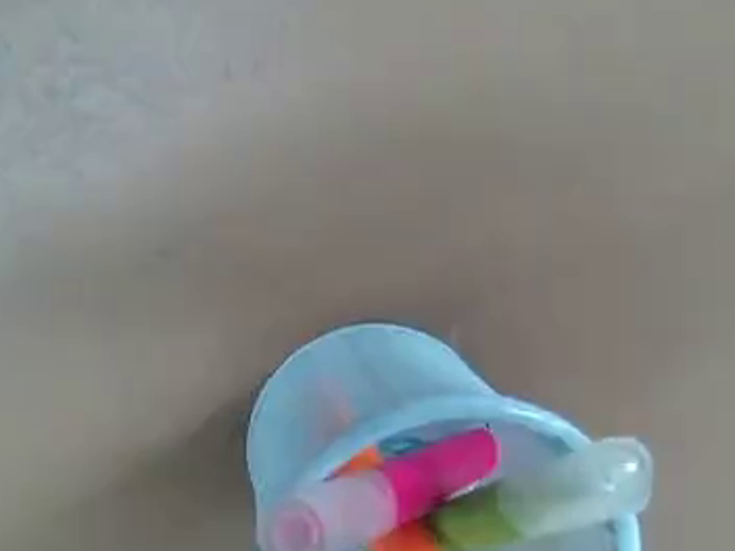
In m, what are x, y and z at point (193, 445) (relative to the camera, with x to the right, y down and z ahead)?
(-0.055, 0.054, 0.251)

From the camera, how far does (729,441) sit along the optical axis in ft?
0.956

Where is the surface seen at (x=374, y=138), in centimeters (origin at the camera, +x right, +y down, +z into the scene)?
(0.2, -4.1, 24.9)

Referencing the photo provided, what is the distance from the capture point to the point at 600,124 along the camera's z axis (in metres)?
0.263

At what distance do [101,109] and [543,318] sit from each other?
0.151 metres

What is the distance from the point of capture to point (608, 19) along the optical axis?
0.847ft

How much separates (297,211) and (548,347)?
0.095 m

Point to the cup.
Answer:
(322,391)

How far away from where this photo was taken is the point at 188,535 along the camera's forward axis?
255 millimetres

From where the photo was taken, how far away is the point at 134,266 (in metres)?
0.240

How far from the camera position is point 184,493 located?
25.2cm

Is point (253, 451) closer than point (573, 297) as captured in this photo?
Yes

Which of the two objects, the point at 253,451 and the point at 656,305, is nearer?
the point at 253,451

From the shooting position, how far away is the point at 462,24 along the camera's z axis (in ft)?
0.817

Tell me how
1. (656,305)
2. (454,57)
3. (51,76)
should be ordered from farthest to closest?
(656,305)
(454,57)
(51,76)

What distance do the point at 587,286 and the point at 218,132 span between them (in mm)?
129

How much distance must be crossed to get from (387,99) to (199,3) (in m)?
0.060

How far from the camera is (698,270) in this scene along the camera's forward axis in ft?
0.912
